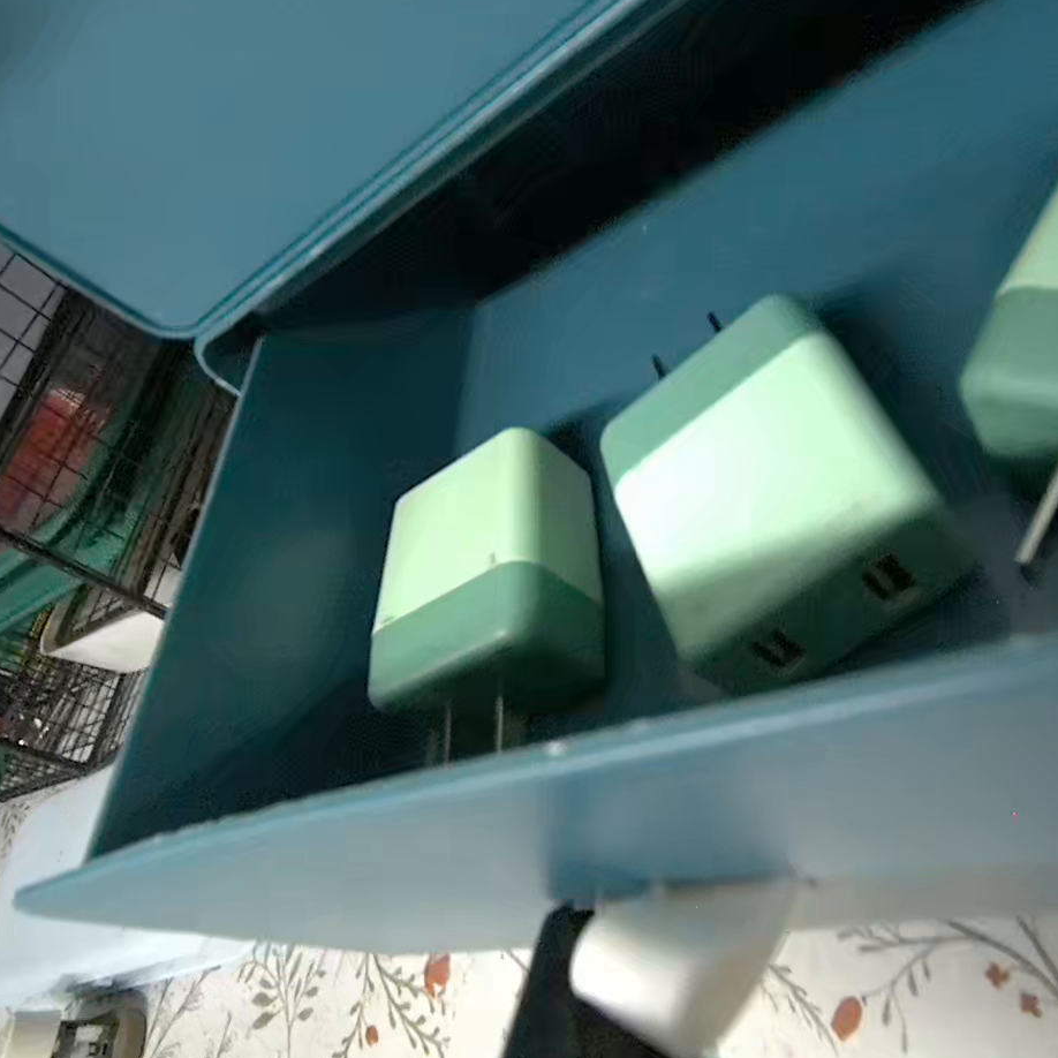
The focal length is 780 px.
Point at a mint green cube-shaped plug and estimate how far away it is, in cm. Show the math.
Position in the image: (783, 513)
Edges: (676, 370), (855, 646)
Size in pixels = √((855 - 676)² + (646 - 370)²) = 329 px
Actual size ≈ 4.8 cm
Depth = focal length · actual size / size in pixels = 780 · 4.8 / 329 = 11.4 cm
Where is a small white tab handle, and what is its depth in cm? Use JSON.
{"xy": [675, 950], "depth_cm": 7.4}
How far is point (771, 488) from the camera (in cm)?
10.6
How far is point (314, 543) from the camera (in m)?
0.150
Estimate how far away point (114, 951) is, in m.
0.299
